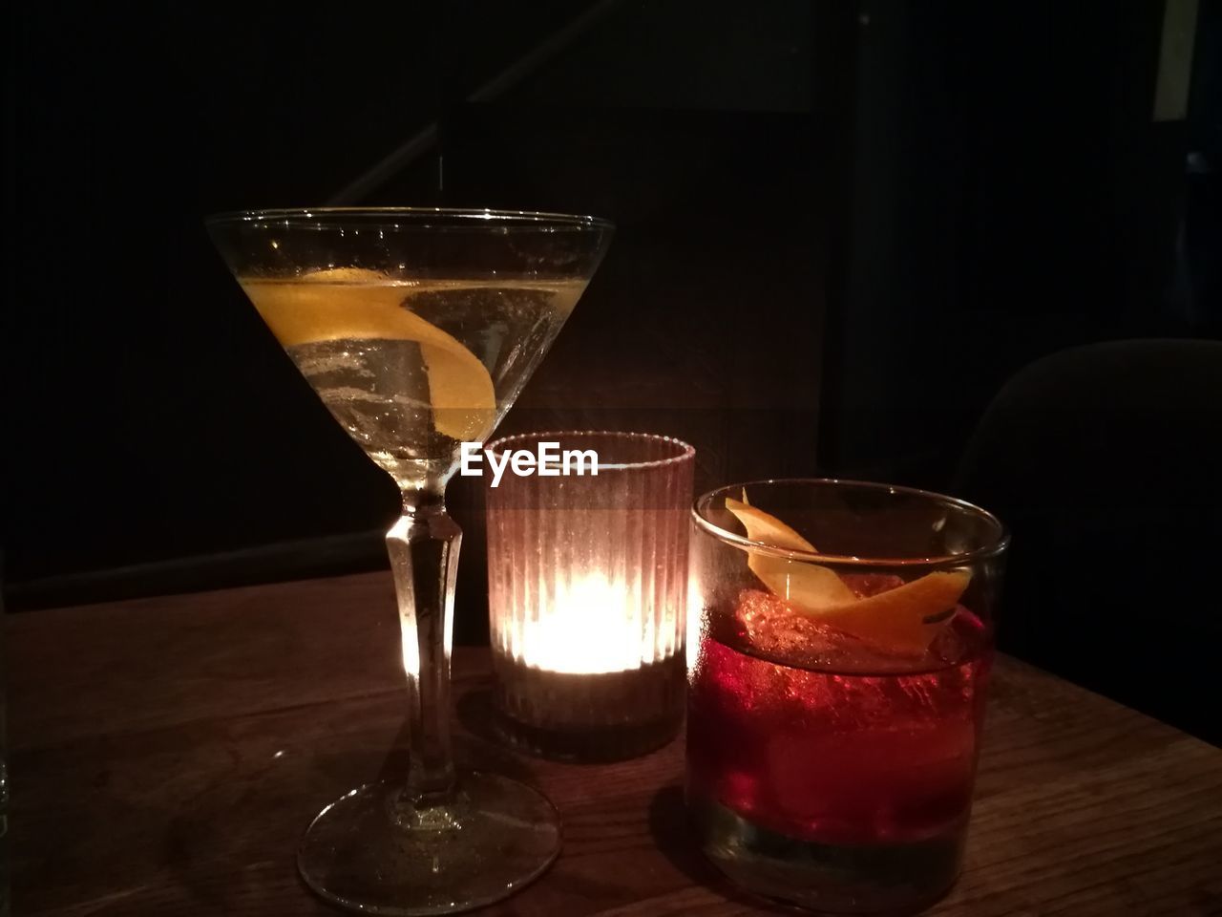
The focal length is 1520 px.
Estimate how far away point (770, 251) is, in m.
0.493
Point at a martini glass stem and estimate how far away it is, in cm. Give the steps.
Pixel: (426, 634)
Edge pixels: (423, 490), (431, 803)
Apparent span = √((431 − 423)² + (803 − 490)²) = 313 px
True span ≈ 8.8 cm
Depth = focal length × true span / apparent span = 1520 × 8.8 / 313 = 42.7 cm
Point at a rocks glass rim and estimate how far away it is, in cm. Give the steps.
Pixel: (841, 559)
Edge pixels: (692, 512), (1009, 537)
Apparent span = √((1009 − 692)² + (537 − 512)²) = 318 px
True span ≈ 8.2 cm
Depth = focal length × true span / apparent span = 1520 × 8.2 / 318 = 39.2 cm
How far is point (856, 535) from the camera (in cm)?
42.9
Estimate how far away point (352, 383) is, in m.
0.405
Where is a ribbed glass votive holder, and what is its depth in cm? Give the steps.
Pixel: (590, 593)
Edge pixels: (583, 759), (596, 432)
Apparent span = √((596 − 583)² + (759 − 432)²) = 327 px
True span ≈ 9.8 cm
Depth = focal length × true span / apparent span = 1520 × 9.8 / 327 = 45.6 cm
